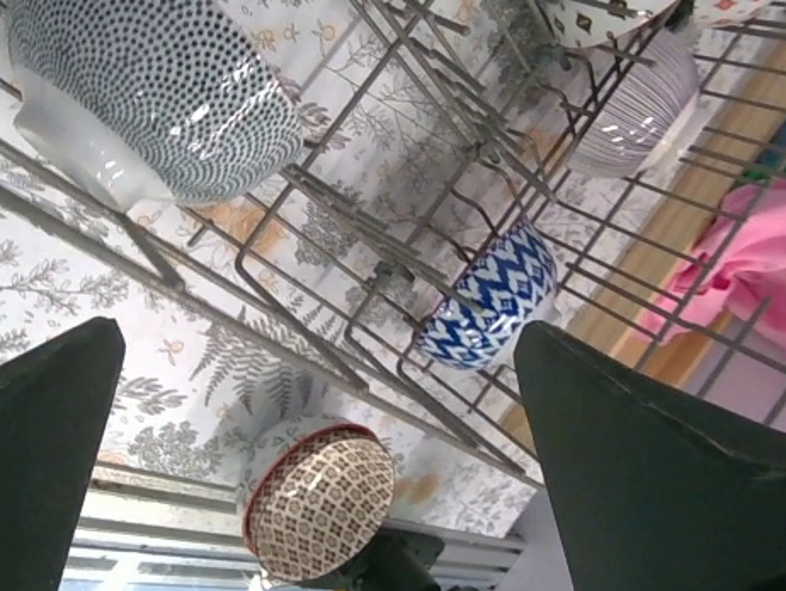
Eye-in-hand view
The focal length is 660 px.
### Can you tell how far the bowl @ (511, 281) is from the camera?
About 16 inches.

### What's the sideways correction so the jaws line up with the bowl @ (511, 281)?
Around 4 inches right.

